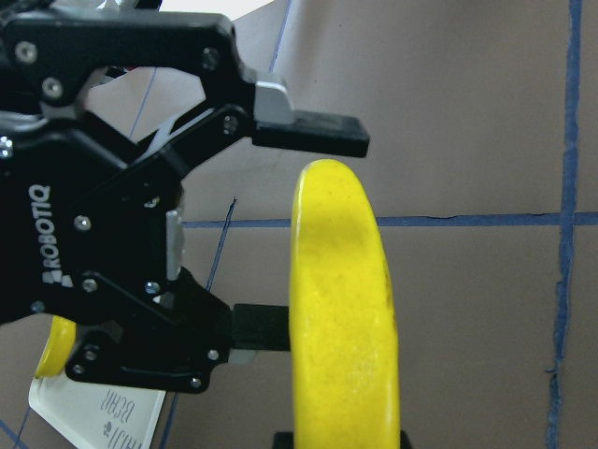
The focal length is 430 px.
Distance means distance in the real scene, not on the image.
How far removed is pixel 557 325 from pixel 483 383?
67 mm

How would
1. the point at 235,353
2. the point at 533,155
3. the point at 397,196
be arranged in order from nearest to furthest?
the point at 235,353, the point at 533,155, the point at 397,196

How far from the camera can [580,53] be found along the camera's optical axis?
359mm

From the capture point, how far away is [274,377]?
0.44 metres

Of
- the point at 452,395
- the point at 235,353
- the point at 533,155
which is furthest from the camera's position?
the point at 533,155

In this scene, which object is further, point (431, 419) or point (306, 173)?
point (431, 419)

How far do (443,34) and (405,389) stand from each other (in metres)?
0.36

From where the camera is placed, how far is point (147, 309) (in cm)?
16.9

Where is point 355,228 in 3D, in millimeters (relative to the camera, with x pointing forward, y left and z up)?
(145, -19, -2)

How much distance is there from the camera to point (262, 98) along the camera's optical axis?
13.3 cm

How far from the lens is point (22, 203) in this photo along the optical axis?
14.3 centimetres

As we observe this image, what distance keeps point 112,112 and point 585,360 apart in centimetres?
103.3

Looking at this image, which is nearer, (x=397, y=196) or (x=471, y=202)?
(x=471, y=202)

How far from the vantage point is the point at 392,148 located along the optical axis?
0.45 m

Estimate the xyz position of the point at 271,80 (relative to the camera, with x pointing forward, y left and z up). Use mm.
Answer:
(134, 9, 44)

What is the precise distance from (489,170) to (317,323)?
304 millimetres

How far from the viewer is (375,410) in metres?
0.12

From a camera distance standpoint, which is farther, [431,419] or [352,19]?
[352,19]

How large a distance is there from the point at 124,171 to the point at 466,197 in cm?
31.2

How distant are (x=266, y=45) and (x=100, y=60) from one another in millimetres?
610

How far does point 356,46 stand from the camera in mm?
545

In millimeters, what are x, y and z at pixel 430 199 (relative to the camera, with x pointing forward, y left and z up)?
(400, -120, 21)

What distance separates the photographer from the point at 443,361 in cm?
34.1
